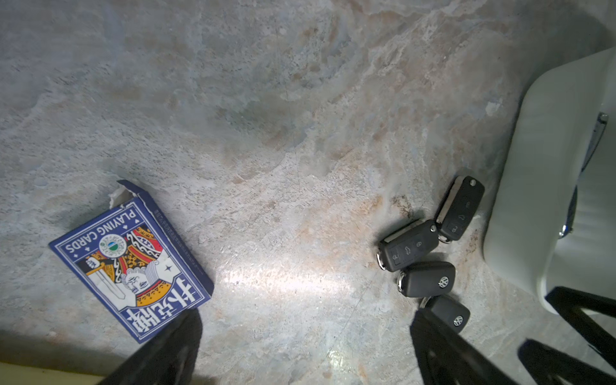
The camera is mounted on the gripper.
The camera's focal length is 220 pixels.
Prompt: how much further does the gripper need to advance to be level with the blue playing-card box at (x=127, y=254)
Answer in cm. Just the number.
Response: 5

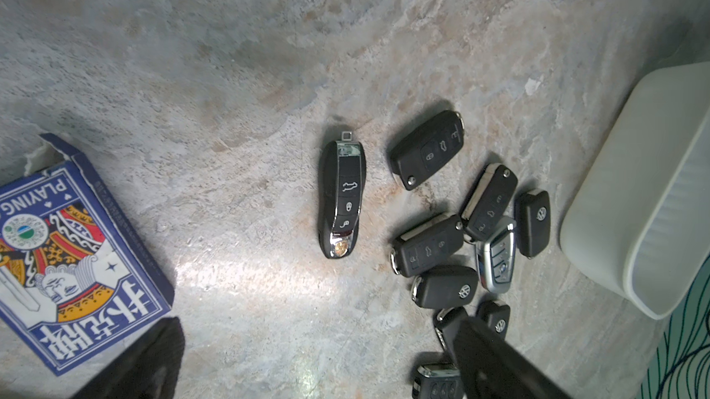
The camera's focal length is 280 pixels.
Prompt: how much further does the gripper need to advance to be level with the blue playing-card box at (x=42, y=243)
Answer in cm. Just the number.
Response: 4

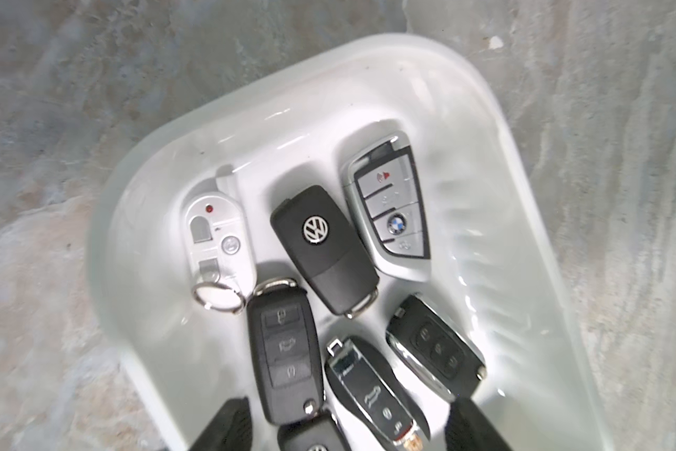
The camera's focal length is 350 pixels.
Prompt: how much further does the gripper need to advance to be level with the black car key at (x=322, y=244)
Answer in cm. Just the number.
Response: 9

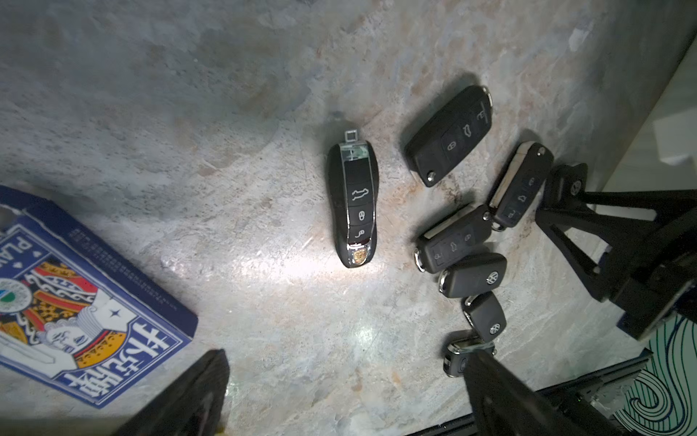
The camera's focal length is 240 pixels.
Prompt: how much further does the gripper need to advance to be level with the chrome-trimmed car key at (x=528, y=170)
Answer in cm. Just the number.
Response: 12

